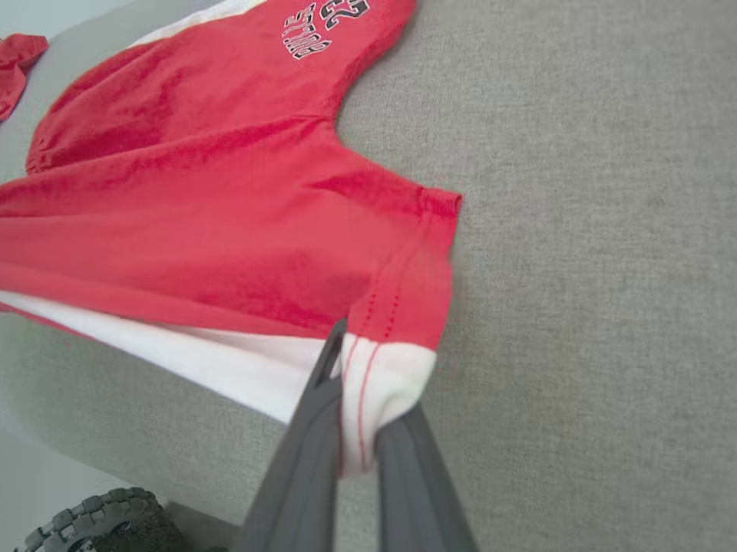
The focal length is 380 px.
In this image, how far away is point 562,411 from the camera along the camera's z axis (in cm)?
14.4

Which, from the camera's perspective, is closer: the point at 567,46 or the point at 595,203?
the point at 595,203

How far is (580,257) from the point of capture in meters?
0.160

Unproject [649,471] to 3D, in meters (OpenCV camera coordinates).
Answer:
(0.102, 0.071, 0.129)

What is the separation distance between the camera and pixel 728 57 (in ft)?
0.563

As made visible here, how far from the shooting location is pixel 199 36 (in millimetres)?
290

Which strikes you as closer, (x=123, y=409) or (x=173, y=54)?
(x=123, y=409)

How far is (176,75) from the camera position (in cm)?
27.7

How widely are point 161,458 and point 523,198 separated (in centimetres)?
23.6

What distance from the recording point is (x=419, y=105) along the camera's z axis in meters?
0.212

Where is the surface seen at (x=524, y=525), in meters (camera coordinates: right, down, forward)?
(0.060, 0.095, 0.135)

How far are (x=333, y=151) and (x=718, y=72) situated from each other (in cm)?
18.4

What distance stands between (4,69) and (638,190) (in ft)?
2.251

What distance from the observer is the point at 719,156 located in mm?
157

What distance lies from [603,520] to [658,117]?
17.2cm

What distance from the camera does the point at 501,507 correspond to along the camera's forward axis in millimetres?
139

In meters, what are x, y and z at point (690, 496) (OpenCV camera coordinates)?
(0.113, 0.077, 0.123)

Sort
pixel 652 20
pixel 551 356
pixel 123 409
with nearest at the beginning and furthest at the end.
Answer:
pixel 551 356
pixel 652 20
pixel 123 409

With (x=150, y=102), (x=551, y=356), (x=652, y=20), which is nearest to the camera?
(x=551, y=356)

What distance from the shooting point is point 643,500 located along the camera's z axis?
127 mm

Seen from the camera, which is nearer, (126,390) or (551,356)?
(551,356)

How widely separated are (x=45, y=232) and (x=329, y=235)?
0.172m

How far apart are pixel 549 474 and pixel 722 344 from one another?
8.1 centimetres
